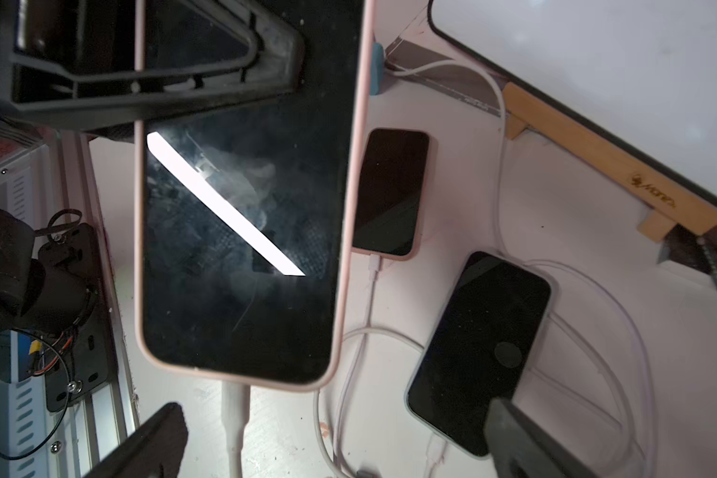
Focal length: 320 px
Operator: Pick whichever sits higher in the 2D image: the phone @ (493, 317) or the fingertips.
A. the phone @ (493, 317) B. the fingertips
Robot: A.
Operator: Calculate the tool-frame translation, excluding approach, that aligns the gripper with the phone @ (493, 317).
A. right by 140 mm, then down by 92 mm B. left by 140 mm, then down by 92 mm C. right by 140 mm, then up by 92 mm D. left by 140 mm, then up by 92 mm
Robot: A.
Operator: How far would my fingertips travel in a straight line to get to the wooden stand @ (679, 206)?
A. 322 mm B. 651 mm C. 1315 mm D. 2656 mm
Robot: A.
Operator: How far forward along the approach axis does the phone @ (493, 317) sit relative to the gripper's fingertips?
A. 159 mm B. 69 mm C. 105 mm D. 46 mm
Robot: A.
